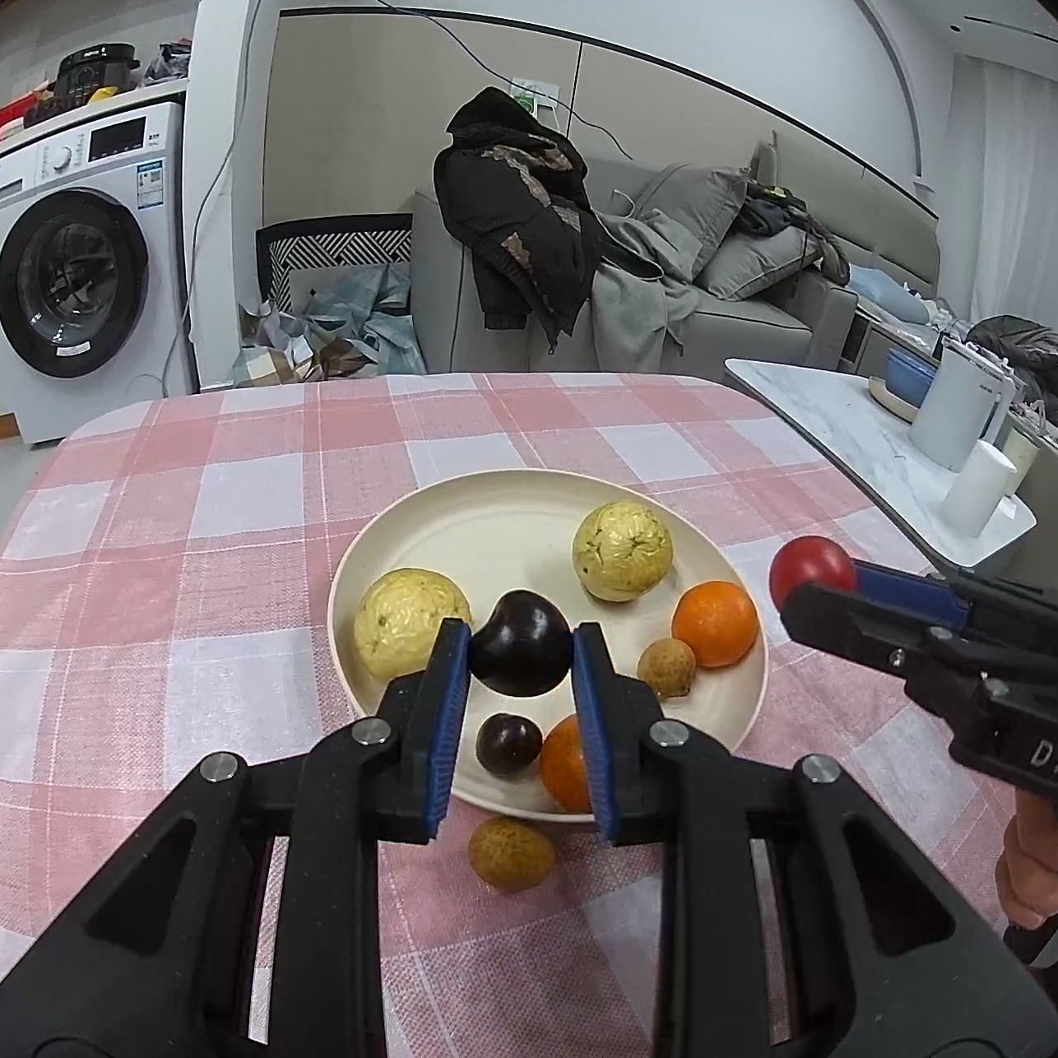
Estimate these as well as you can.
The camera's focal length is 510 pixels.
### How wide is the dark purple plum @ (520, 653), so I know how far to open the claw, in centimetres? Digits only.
2.3

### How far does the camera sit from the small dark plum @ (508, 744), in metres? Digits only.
0.162

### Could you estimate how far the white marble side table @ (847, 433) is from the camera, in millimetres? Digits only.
728

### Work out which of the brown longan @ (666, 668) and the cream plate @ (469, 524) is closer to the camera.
brown longan

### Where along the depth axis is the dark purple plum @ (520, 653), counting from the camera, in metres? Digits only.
0.113

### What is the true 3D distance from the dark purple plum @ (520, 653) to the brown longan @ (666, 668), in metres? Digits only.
0.108

